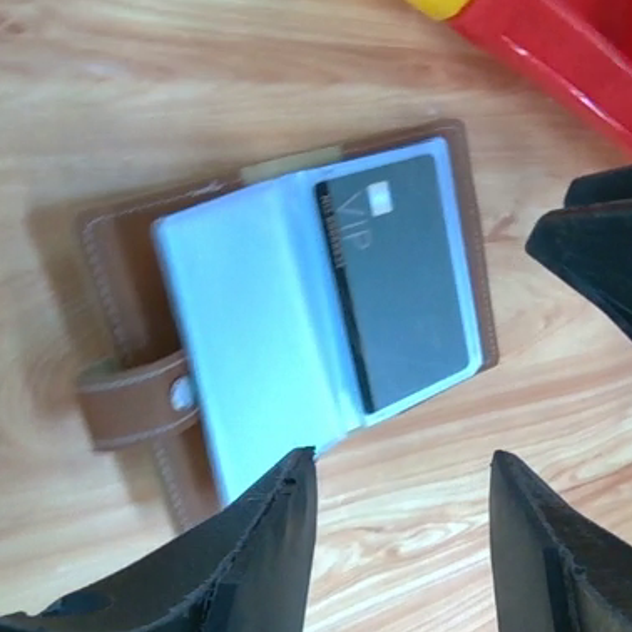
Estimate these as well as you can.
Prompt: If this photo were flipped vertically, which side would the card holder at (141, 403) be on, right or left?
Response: left

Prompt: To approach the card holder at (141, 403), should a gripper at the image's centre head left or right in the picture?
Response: left

